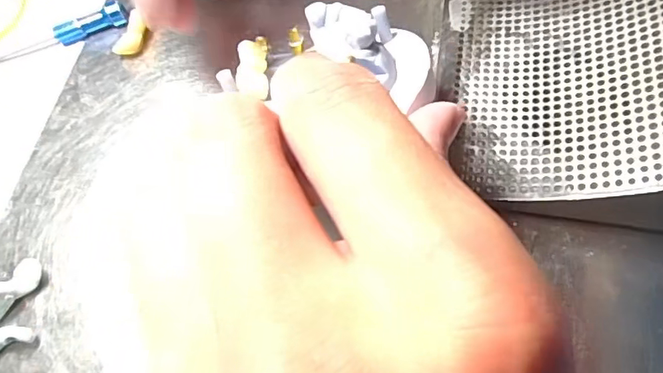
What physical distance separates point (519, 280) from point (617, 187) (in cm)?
10.7

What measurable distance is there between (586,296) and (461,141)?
0.212ft

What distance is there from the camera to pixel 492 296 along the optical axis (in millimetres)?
57

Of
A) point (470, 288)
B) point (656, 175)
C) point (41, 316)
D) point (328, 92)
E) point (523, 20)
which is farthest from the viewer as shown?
point (523, 20)

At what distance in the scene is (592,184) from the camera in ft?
0.497

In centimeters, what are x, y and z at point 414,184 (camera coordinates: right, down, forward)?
(1.2, 0.0, 7.1)

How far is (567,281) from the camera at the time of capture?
15.7cm

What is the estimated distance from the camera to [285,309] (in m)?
0.065

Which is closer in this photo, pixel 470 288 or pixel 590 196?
pixel 470 288

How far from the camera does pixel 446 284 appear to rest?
2.34 inches

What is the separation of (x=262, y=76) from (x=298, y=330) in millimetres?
116

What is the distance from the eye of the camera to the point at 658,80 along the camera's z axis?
0.152 m

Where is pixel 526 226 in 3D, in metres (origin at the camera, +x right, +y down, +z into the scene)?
(0.066, 0.014, 0.166)

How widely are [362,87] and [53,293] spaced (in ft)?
0.461

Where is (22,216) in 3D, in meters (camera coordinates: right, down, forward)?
(-0.110, 0.011, 0.187)

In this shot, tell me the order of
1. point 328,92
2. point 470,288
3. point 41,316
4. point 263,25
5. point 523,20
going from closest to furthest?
point 470,288
point 328,92
point 41,316
point 523,20
point 263,25

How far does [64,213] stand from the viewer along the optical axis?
0.186 meters

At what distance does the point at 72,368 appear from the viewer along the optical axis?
0.527 ft

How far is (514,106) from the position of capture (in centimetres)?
17.5

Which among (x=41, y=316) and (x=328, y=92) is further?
(x=41, y=316)

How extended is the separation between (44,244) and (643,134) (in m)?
0.200

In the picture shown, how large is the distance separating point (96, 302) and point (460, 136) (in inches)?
5.21
